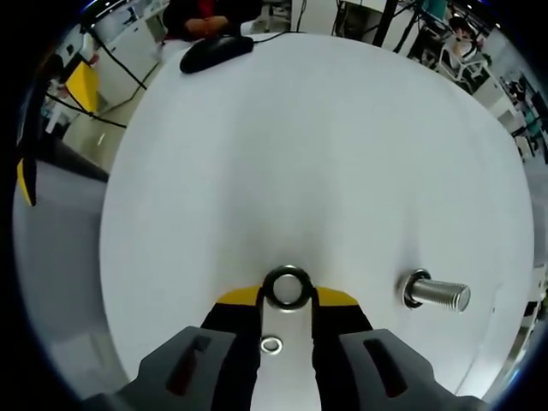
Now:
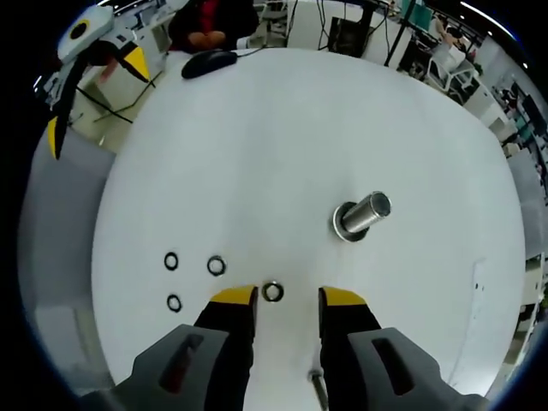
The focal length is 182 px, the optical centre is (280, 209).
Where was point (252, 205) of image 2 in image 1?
hidden
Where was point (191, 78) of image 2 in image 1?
[192, 72]
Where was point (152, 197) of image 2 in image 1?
[165, 258]
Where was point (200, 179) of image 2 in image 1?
[230, 239]
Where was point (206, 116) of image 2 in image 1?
[223, 132]
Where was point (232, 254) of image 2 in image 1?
[286, 332]
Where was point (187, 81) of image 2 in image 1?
[188, 76]
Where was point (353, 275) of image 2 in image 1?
[403, 330]
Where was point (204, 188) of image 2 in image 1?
[238, 253]
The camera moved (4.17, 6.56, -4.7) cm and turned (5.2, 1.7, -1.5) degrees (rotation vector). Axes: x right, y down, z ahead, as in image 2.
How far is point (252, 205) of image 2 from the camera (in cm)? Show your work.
Same point in image 1: hidden, so can't triangulate
Depth ≈ 17.0 cm
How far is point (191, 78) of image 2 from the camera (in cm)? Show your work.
Same point in image 1: (192, 72)
Lens distortion: too large to triangulate
Depth ≈ 24.1 cm
